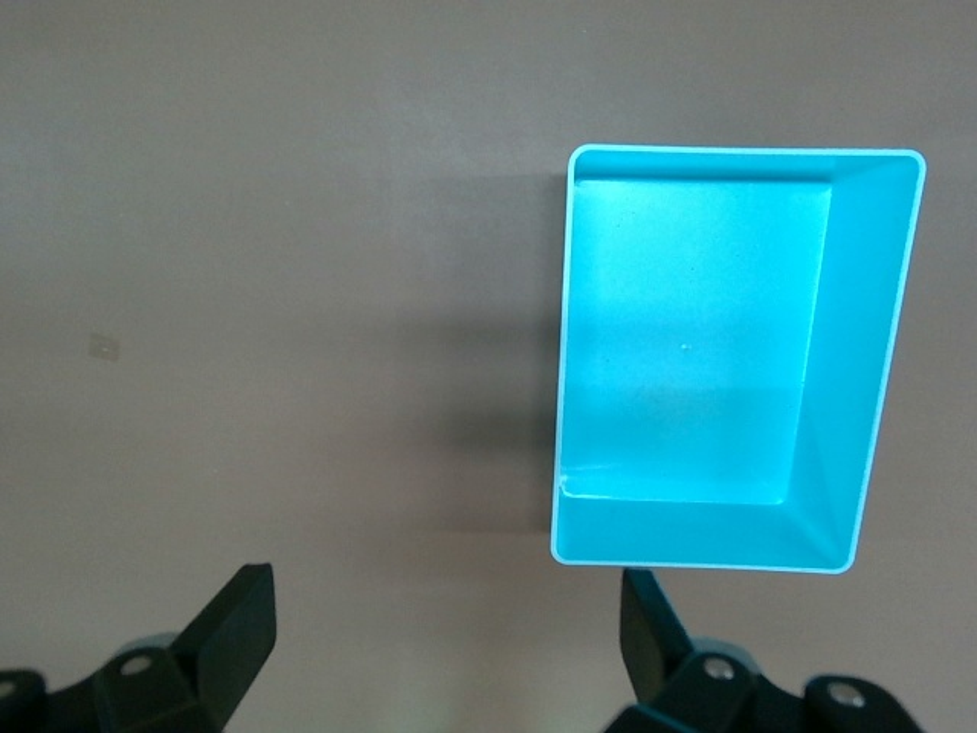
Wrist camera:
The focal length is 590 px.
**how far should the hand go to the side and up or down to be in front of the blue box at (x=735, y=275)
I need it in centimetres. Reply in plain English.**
For the TCP to aim directly at the blue box, the required in-plane correction is 22.5 centimetres right and 10.0 centimetres up.

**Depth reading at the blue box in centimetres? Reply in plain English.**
The distance between the lens and the blue box is 51.2 centimetres.

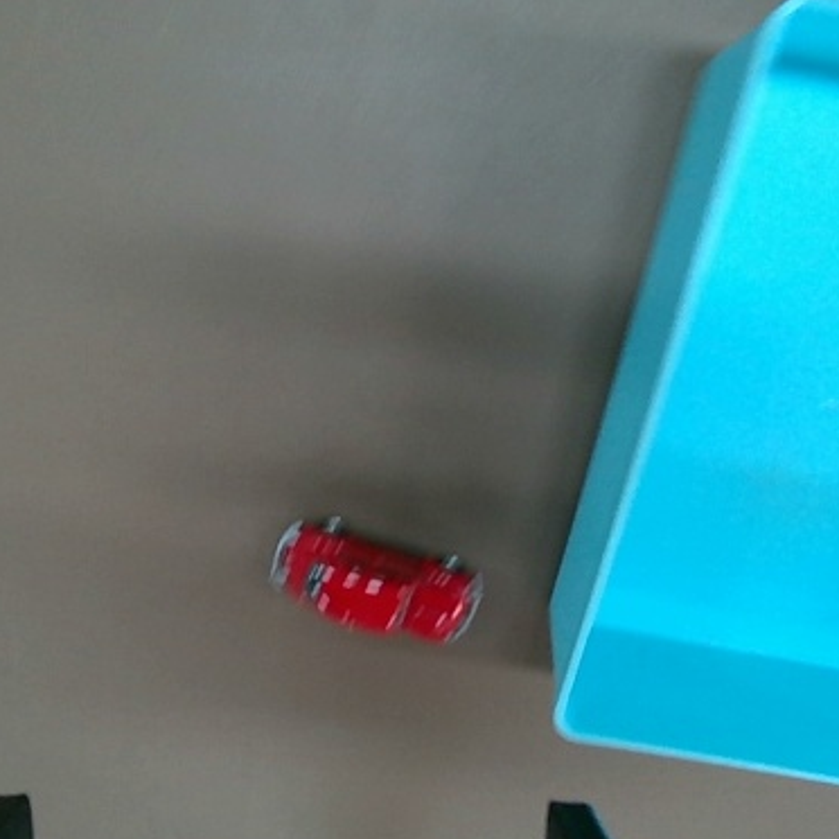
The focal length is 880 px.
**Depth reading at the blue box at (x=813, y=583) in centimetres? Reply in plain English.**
The distance between the lens and the blue box is 48.6 centimetres.

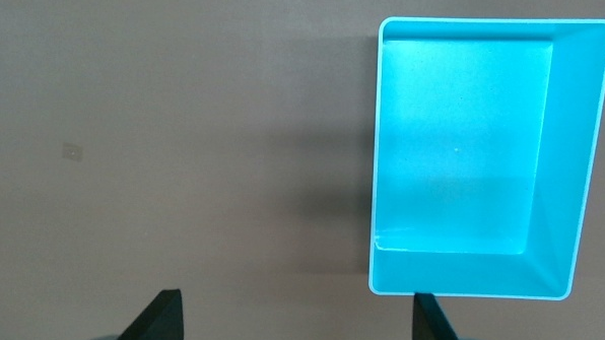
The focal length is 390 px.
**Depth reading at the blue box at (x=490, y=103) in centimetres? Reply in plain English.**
The distance between the lens and the blue box is 51.4 centimetres.

